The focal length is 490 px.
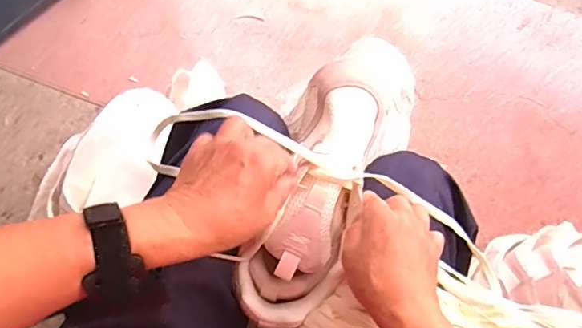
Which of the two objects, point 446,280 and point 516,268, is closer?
point 446,280

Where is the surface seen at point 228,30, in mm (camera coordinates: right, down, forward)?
(-122, -262, 970)

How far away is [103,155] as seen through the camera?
63.8 centimetres

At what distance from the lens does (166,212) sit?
317 millimetres

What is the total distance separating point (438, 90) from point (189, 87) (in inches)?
18.61

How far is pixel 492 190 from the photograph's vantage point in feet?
2.930

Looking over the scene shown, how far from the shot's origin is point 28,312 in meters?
0.280

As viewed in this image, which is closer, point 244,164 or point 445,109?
point 244,164

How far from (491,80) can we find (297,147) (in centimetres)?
65.0

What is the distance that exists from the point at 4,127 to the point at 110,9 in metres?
0.301

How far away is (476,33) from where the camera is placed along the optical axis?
0.953m

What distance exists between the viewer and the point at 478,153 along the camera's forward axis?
903mm

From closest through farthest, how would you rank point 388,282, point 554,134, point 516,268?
point 388,282 < point 516,268 < point 554,134

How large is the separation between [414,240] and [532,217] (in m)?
0.611

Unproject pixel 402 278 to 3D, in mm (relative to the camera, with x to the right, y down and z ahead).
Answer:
(76, 79, 339)

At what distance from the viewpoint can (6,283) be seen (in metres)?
0.267

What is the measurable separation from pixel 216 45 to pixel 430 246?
69.1 cm

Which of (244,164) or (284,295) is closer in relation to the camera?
(244,164)

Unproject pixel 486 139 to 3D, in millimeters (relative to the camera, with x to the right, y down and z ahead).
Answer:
(360, -44, 907)

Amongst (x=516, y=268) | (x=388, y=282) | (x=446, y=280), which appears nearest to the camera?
(x=388, y=282)

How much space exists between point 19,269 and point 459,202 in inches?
14.88

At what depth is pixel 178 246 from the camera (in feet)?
1.021

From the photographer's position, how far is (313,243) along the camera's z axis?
42.3 centimetres
